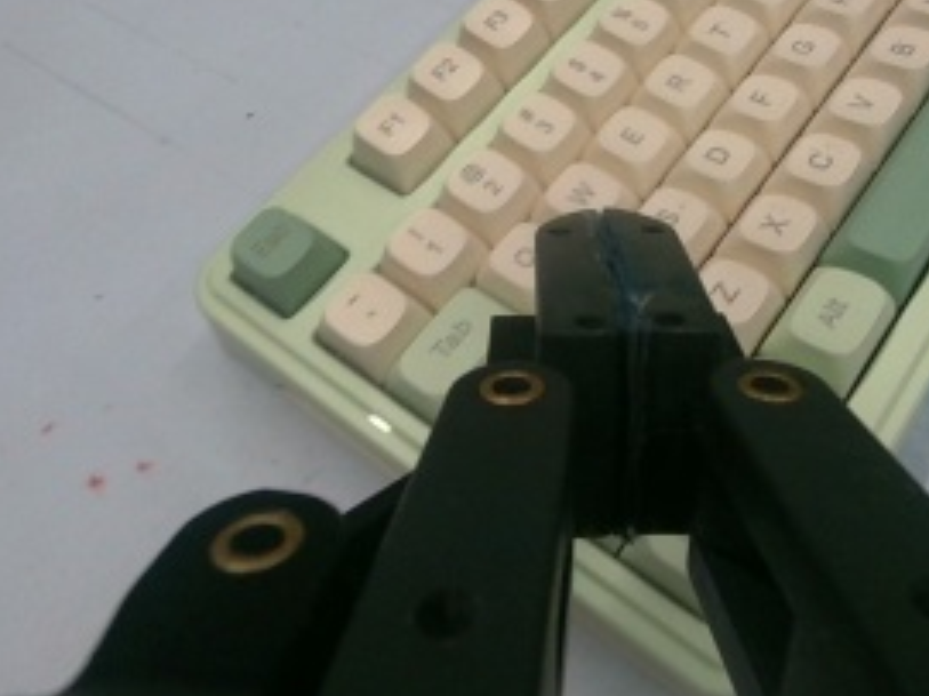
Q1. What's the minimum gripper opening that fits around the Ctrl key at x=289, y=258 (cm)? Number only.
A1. 2.0

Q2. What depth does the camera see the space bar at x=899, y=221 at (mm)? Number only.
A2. 146

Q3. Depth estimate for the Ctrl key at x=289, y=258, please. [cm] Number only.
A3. 15.4

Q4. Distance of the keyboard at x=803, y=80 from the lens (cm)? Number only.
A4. 16.8

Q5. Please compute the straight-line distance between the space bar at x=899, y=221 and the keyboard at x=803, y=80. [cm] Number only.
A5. 4.3

